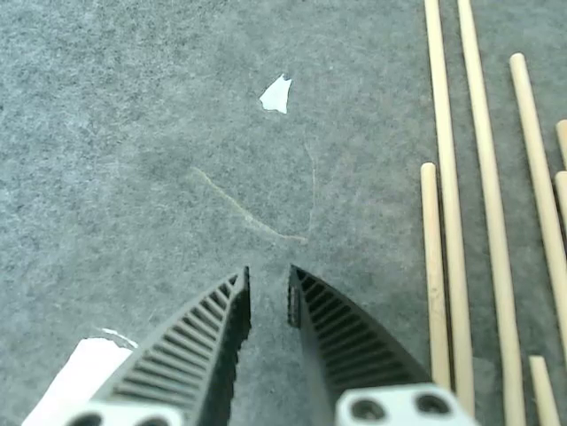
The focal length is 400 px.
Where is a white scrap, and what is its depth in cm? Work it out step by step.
Position in the image: (276, 95)
Opposite edges: (264, 90), (288, 94)
Apparent size = √((288 - 264)² + (94 - 90)²) = 24 px
Actual size ≈ 1.1 cm
Depth = focal length × actual size / apparent size = 400 × 1.1 / 24 = 18.3 cm
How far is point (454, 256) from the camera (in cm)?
15.2
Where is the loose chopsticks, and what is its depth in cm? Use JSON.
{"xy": [452, 222], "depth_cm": 15.5}
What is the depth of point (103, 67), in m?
0.186
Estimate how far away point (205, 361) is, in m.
0.088
